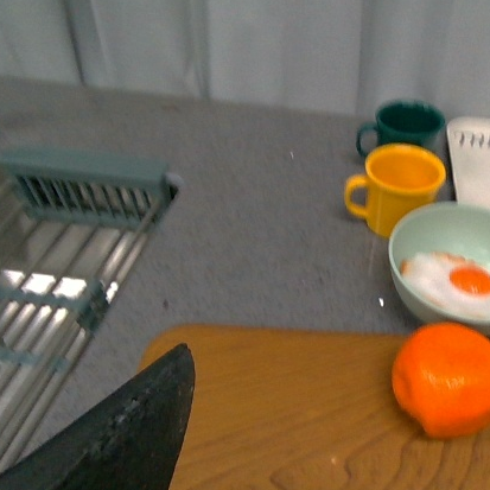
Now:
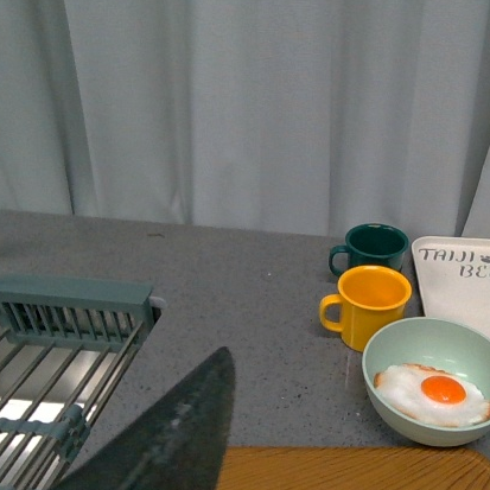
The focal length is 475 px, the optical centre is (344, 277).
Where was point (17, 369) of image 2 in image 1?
[37, 244]
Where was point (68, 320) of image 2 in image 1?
[84, 197]
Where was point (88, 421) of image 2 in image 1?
[109, 296]
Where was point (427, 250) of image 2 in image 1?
[464, 133]
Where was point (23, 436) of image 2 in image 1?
[48, 307]
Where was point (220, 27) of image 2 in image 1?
out of view
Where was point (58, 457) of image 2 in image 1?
[83, 330]
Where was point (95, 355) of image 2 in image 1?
[113, 232]
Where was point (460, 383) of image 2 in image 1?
out of view
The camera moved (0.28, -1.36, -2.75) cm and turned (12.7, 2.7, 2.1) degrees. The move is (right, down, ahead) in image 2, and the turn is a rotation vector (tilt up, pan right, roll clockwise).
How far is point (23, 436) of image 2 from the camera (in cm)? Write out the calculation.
Same point in image 1: (48, 307)
Lens distortion: too large to triangulate
Depth ≈ 46.0 cm
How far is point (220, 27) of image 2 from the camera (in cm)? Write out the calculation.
Same point in image 1: out of view, so can't triangulate
Depth ≈ 56.5 cm
